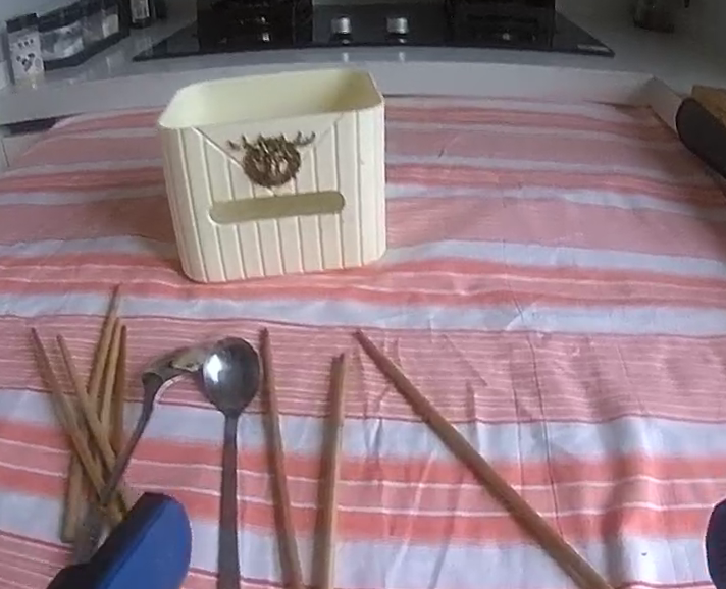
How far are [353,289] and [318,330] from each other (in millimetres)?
50

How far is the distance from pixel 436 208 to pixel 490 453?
0.276 meters

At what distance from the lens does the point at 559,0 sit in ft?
4.034

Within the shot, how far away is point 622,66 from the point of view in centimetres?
80.6

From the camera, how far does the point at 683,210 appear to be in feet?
1.788

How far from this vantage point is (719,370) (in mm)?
359

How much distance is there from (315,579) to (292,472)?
0.067 meters

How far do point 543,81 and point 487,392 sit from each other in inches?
23.09

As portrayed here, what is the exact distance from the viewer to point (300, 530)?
28.8 centimetres

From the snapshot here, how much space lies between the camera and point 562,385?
1.181ft

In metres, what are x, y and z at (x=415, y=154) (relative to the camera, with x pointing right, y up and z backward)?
(0.054, 0.149, -0.655)

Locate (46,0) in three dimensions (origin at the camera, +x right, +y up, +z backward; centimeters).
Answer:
(-61.8, 55.2, -98.8)

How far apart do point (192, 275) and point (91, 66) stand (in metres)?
0.667

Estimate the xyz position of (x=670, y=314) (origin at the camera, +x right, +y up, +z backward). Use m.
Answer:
(0.218, -0.014, -0.409)

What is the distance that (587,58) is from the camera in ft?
2.769

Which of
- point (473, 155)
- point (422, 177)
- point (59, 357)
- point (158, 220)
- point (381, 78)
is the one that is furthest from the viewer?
point (381, 78)

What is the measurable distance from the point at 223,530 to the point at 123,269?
0.899ft

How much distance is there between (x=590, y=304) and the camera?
16.70 inches

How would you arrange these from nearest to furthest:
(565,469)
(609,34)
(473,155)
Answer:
(565,469)
(473,155)
(609,34)

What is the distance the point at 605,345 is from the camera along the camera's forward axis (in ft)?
1.269

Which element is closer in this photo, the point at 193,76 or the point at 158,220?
the point at 158,220

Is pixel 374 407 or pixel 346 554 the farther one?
pixel 374 407

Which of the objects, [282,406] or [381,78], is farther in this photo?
[381,78]
